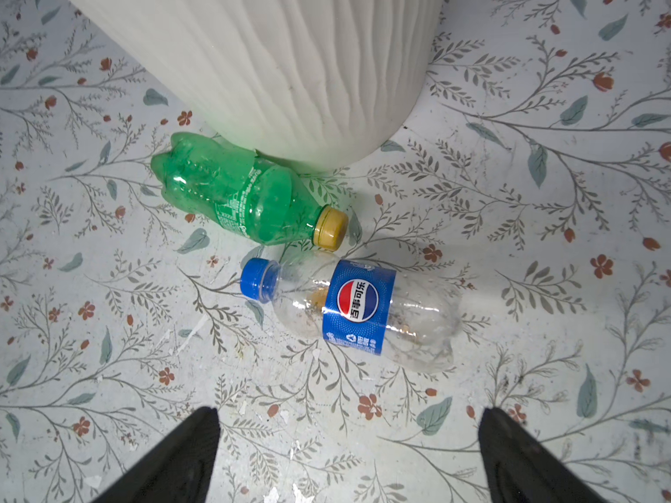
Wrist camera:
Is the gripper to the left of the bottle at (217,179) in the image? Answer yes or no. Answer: no
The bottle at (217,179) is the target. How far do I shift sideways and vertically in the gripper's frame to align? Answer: left 0.095 metres and up 0.036 metres
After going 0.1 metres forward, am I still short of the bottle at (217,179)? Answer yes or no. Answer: yes
